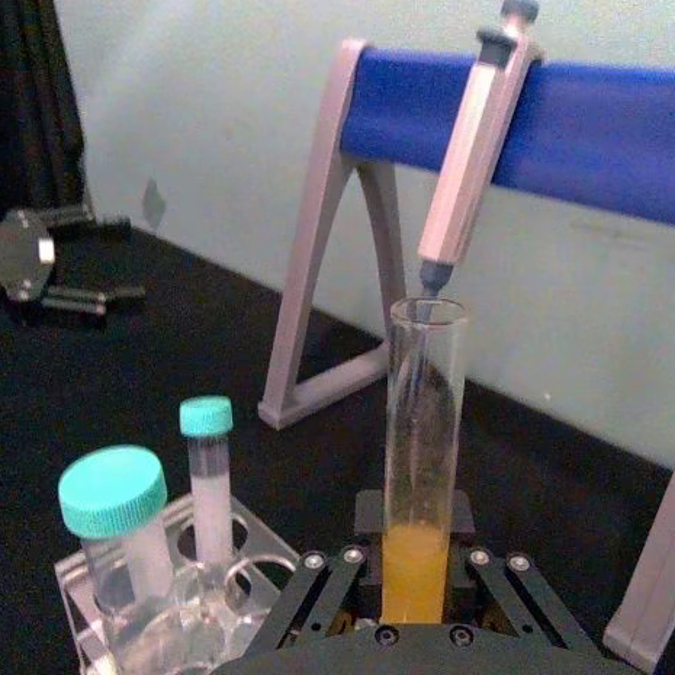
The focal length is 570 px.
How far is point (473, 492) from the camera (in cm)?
38.8
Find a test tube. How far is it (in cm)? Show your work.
Location: (410, 550)
Opposite edges: (386, 459), (455, 461)
Span in the image = √((455 - 386)² + (461 - 459)²) = 69 px
Physical span ≈ 1.5 cm
Distance from the camera = focal length · physical span / span in the image = 570 · 1.5 / 69 = 12.4 cm
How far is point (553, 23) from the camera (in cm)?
39.0
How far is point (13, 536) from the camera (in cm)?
32.5
